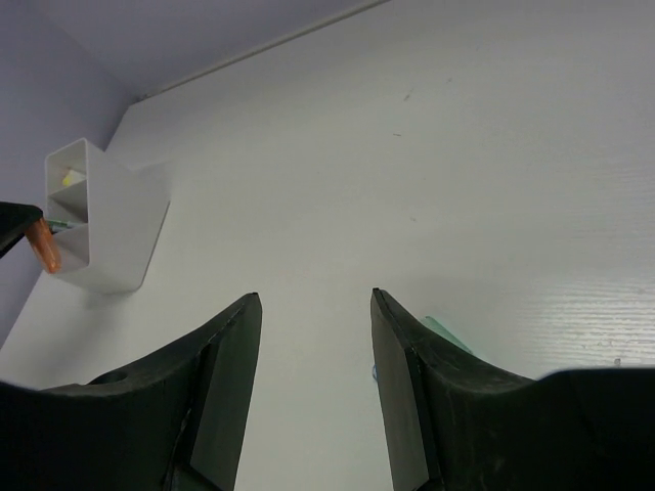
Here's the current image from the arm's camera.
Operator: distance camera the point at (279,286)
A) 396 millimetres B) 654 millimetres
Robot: A)
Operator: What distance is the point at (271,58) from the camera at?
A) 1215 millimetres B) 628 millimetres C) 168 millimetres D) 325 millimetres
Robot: B)
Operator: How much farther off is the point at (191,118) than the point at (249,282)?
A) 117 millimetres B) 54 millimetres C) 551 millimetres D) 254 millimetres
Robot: D)
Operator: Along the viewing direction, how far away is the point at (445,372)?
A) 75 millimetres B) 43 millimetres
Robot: A)
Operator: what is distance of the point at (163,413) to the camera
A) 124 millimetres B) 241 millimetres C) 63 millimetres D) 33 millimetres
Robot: C)
